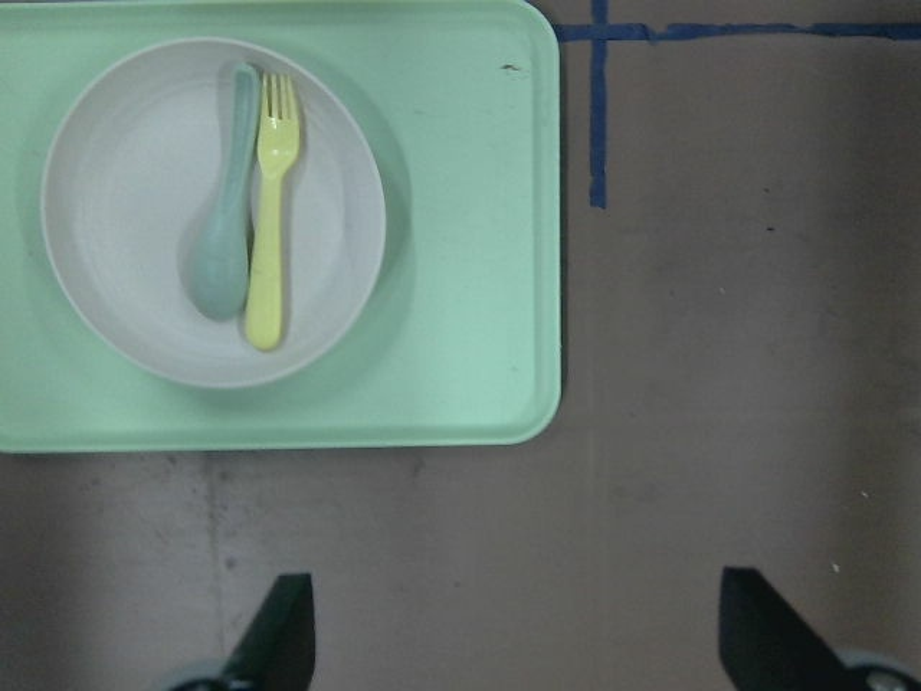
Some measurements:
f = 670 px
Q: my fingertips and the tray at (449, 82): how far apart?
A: 32.8 centimeters.
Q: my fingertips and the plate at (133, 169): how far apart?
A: 36.1 centimeters.
